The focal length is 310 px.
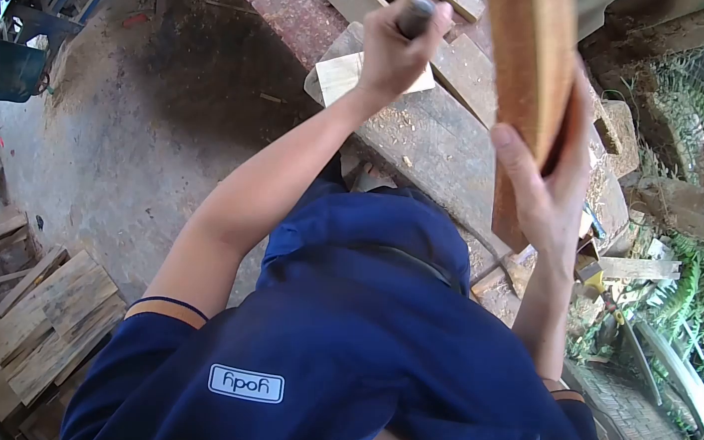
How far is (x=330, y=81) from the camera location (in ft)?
1.420

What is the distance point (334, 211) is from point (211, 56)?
3.947 ft

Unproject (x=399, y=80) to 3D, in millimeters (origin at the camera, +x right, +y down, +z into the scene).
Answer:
(45, -128, 261)

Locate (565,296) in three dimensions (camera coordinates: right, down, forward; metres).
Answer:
(0.195, 0.074, 0.224)

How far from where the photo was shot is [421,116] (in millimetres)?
452

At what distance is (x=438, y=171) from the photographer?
47.4 centimetres

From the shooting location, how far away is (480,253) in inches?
25.52

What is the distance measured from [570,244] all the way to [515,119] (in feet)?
0.366

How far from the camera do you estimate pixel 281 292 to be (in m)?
0.209

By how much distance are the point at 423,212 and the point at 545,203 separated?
0.211 m

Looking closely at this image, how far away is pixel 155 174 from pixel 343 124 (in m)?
1.324

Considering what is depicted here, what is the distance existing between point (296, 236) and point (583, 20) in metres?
1.216

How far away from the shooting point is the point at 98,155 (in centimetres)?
120.9

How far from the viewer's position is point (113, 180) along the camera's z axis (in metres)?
1.235

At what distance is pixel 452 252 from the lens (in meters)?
0.373

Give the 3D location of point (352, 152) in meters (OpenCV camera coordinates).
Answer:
(0.005, -0.276, 1.229)

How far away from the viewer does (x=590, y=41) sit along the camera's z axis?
102.4 cm

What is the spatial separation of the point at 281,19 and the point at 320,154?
0.467 meters
